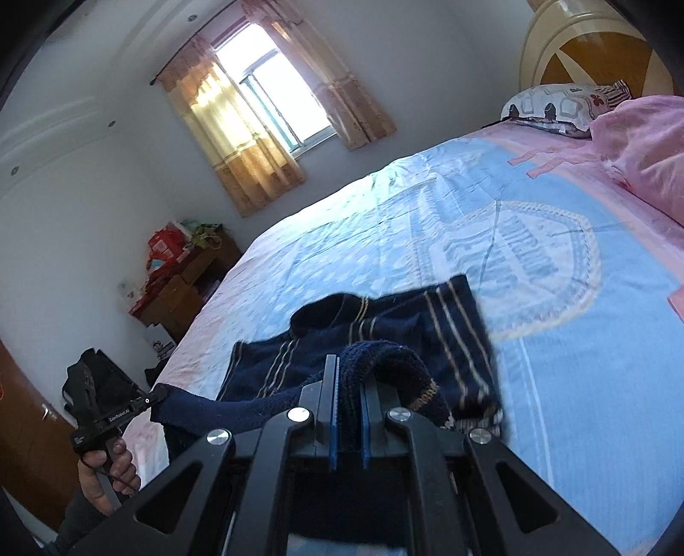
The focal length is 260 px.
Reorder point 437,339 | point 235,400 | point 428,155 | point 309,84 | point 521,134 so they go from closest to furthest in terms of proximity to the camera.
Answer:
point 437,339
point 235,400
point 521,134
point 428,155
point 309,84

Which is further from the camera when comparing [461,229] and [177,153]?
[177,153]

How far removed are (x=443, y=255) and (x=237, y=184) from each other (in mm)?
2298

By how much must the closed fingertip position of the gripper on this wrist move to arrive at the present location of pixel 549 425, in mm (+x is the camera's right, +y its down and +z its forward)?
(173, 77, 21)

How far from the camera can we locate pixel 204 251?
2224mm

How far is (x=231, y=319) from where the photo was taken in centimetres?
72.6

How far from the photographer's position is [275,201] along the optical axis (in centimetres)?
226.9

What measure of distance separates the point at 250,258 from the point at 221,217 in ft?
5.296

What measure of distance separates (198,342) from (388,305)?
2.157ft

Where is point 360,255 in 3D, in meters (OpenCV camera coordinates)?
(0.034, -0.084, 0.587)

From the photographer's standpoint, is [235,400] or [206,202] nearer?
[235,400]

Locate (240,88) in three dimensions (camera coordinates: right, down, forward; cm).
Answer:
(-91.9, -179.7, 164.9)

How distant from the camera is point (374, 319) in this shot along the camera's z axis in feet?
1.181

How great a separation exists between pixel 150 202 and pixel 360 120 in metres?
2.457

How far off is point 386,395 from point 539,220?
17.10 inches

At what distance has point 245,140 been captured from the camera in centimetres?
194.4

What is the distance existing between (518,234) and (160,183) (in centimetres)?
329.3

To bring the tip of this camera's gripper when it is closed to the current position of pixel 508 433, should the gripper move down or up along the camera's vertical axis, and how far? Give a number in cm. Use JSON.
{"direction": "down", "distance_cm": 8.5}

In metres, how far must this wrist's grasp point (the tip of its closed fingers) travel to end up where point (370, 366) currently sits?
0.026

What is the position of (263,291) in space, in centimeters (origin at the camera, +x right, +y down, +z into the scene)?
(-24.2, -0.3, 75.0)

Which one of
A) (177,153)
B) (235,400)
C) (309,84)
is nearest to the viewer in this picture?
(235,400)

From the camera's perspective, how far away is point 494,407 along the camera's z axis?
18.4 cm

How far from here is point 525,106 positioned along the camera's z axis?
622mm

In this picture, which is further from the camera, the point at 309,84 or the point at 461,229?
the point at 309,84

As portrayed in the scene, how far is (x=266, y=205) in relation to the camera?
229.5cm

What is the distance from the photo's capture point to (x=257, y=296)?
0.747 m

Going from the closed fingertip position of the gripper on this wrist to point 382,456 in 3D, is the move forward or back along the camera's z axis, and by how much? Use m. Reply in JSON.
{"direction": "back", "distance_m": 0.064}
